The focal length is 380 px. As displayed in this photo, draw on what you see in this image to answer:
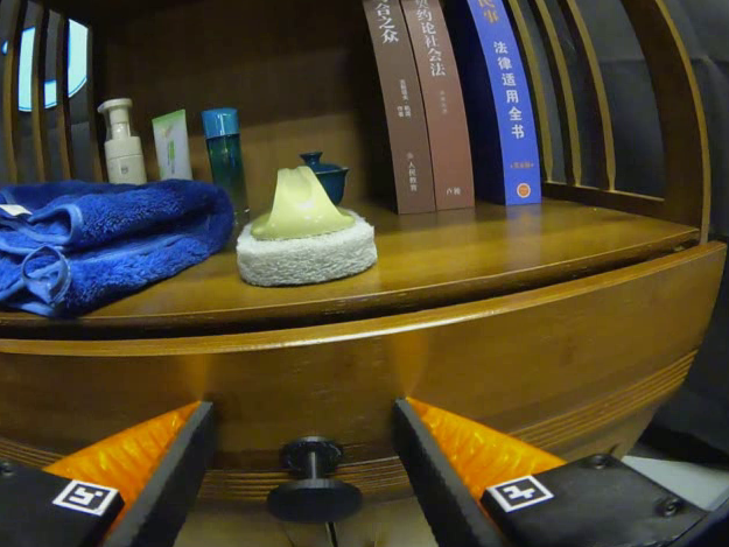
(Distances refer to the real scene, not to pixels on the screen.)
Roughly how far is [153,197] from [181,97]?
30.6cm

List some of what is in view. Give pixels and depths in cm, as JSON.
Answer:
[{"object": "wooden countertop", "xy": [484, 257], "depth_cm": 18.9}, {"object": "blue towel", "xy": [88, 239], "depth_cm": 16.2}, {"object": "drawer", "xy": [507, 363], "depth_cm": 14.0}]

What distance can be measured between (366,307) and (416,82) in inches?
10.08

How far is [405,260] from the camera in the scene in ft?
0.654

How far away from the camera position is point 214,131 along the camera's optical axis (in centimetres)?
34.5

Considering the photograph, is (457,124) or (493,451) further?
(457,124)

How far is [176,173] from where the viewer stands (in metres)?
0.354

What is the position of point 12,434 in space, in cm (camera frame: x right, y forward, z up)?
(-17.7, 11.7, -10.5)

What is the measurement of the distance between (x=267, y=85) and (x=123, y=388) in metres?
0.443

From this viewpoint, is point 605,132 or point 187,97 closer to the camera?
point 605,132

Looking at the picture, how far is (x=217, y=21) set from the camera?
0.374 metres

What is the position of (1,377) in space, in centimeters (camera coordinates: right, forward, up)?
(-16.2, 10.9, -6.1)

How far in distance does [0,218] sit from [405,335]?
271 mm

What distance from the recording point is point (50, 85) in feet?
0.875

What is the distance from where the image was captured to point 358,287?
6.56 inches

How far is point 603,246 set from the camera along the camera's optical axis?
0.181 metres

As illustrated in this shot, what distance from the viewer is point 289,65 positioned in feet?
1.354

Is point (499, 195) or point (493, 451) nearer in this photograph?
point (493, 451)
